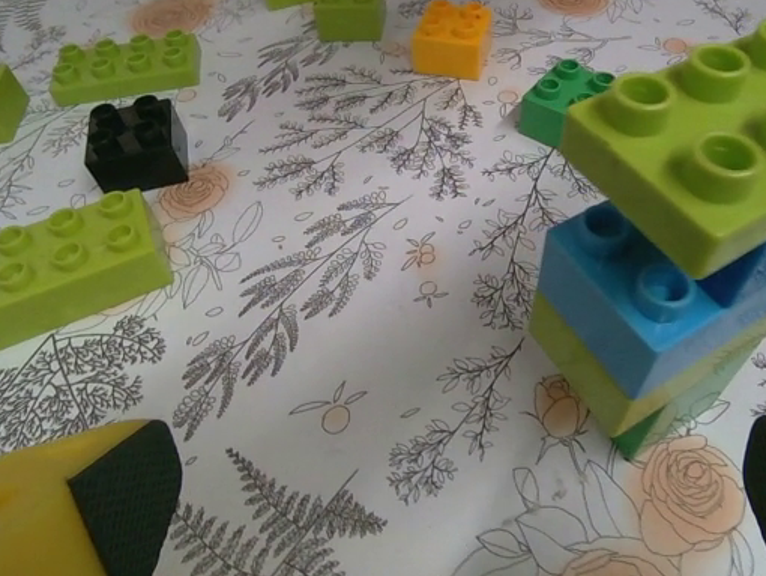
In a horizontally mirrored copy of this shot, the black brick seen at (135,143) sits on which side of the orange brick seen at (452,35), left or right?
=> right
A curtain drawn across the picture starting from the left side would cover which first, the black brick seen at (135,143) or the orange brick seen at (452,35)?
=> the black brick
